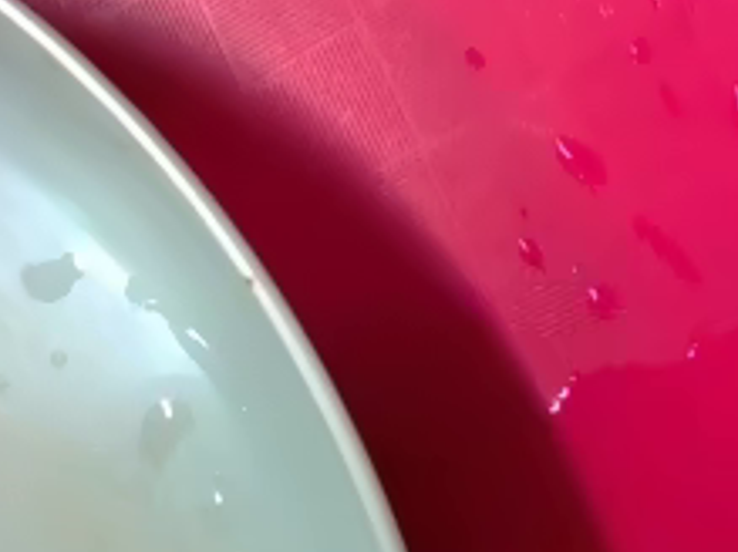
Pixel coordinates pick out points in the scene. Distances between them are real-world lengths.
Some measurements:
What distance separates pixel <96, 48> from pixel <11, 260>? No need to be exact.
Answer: About 22mm.
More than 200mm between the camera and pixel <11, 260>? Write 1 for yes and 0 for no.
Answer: 0
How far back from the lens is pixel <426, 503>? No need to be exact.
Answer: About 97mm.
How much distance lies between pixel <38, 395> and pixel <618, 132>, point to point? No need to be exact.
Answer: About 61mm.
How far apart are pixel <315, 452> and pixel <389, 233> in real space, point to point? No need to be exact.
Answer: About 20mm.
